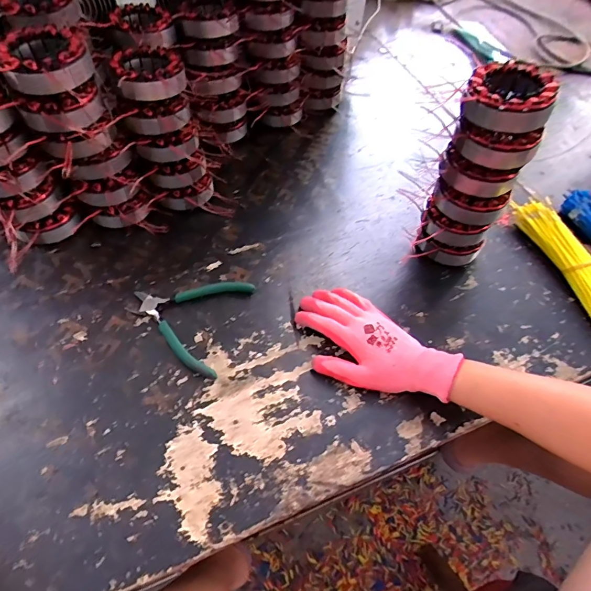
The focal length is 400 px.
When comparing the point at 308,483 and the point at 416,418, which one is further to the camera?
the point at 416,418

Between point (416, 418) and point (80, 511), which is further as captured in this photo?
point (416, 418)

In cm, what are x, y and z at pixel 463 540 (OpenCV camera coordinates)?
(36.0, 52.5, 86.1)

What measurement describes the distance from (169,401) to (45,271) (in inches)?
9.87

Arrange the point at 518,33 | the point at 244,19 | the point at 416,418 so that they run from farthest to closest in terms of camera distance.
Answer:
the point at 518,33 > the point at 244,19 > the point at 416,418

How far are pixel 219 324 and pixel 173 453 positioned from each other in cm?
15.8

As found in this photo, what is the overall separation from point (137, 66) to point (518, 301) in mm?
576

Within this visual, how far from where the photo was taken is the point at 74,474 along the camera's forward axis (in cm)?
39.1

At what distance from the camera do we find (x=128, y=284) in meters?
0.521

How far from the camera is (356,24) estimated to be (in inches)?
29.42

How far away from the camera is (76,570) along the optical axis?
34.8 centimetres

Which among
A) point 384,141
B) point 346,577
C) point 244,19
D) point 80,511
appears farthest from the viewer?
point 346,577

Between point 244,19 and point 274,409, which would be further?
point 244,19

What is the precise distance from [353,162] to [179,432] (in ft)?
1.651

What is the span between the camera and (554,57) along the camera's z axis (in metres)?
0.923

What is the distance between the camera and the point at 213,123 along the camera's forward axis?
646mm

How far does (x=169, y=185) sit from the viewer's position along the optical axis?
552 mm

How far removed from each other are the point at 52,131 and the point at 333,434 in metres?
0.445

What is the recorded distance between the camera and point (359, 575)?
82.0 cm

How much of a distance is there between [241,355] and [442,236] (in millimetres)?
294

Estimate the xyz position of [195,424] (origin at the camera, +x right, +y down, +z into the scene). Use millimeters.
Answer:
(-106, 137, 427)

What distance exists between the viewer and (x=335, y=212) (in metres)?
0.620

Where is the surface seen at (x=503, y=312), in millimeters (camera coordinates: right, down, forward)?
(273, 22, 529)
